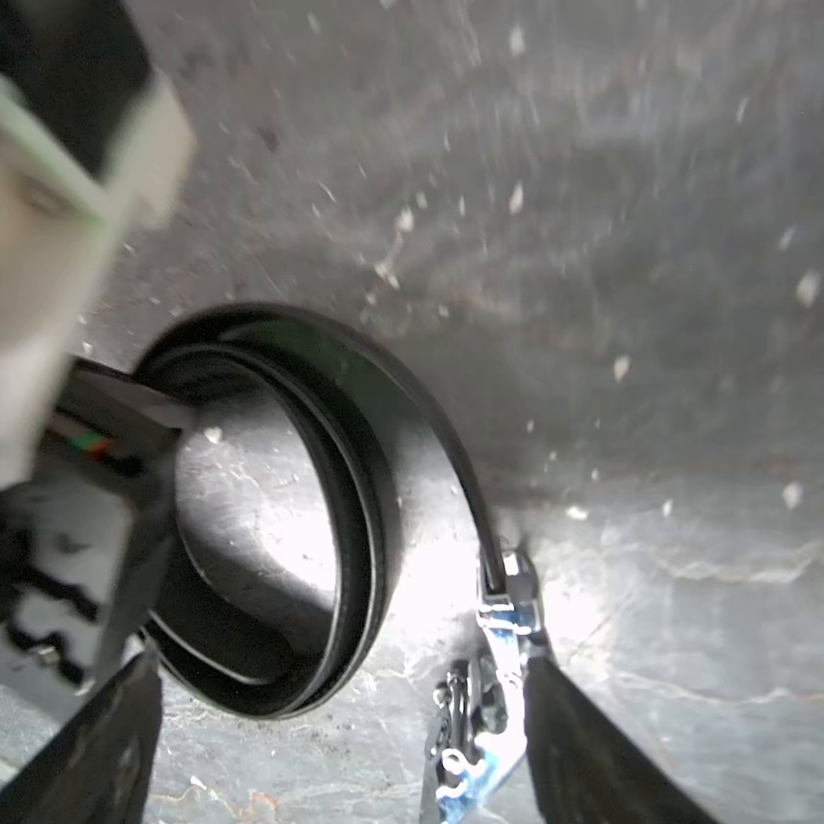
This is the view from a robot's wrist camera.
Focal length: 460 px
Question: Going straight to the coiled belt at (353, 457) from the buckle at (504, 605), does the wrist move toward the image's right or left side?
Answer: left

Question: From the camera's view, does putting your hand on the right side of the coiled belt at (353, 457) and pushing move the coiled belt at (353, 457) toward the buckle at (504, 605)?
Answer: no

